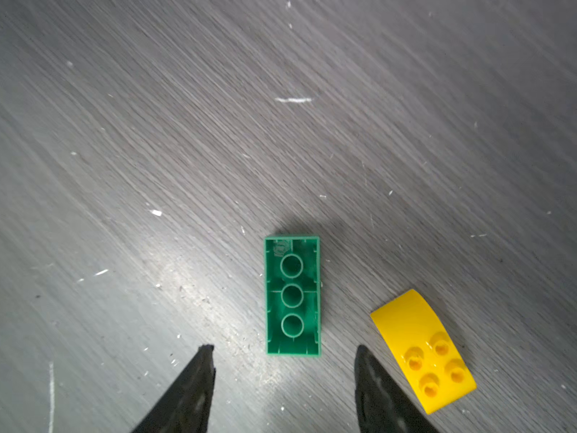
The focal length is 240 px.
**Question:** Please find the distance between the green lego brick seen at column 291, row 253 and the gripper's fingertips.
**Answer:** About 55 mm.

